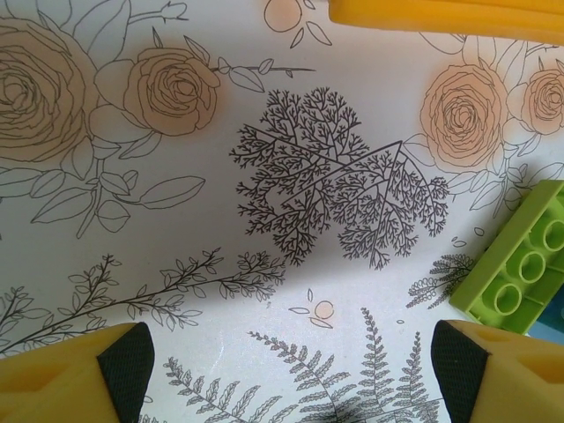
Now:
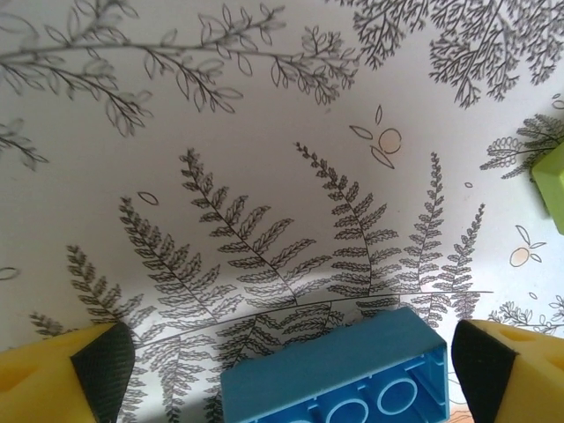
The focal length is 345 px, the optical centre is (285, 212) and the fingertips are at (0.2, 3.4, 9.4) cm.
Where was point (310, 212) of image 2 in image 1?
[272, 376]
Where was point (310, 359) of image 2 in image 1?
out of view
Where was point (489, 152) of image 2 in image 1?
[410, 293]
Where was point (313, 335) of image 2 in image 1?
out of view
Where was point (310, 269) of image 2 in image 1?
[282, 418]
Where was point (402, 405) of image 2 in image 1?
out of view
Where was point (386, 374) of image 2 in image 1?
out of view
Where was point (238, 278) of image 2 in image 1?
out of view
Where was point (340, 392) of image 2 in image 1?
out of view
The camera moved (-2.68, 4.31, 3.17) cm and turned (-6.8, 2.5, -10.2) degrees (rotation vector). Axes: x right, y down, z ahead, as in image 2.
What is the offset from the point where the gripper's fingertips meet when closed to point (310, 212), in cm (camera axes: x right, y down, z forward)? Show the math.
Match in image 1: (272, 376)
Lens distortion: small
Corrected for the turn = (272, 376) rotated by (6.8, -2.5, 10.2) degrees = (234, 323)
Disparity in y = 323 − 212 = 111 px
Pixels from centre = 323 − 212 = 111 px
Depth = (focal length × move down − pixels from centre × move ahead) / disparity = (345 × 4.31 − 111 × 3.17) / 111 = (1486.95 − 351.87) / 111 = 1135.08 / 111 = 10.2 cm
Right of the camera = (x − centre x) × depth / focal length = (310 − 285) × 10.2 / 345 = 0.7 cm
Down from the camera = (y − centre y) × depth / focal length = (212 − 212) × 10.2 / 345 = 0.0 cm
Offset = (right, down, depth) − fingertips = (0.7, 0.0, 10.2) − (0.2, 3.4, 9.4) = (0.5, -3.4, 0.8) cm
Would the fingertips close on that exact spot? no
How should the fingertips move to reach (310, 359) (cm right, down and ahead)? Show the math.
Match in image 1: out of view, so can't triangulate
Depth ≈ 10.4 cm
Right of the camera = (x − centre x) × depth / focal length = (310 − 285) × 10.4 / 345 = 0.8 cm
Down from the camera = (y − centre y) × depth / focal length = (359 − 212) × 10.4 / 345 = 4.4 cm
Offset = (right, down, depth) − fingertips = (0.8, 4.4, 10.4) − (0.2, 3.4, 9.4) = (0.6, 1.0, 1.0) cm
Would the fingertips close on that exact spot? maybe
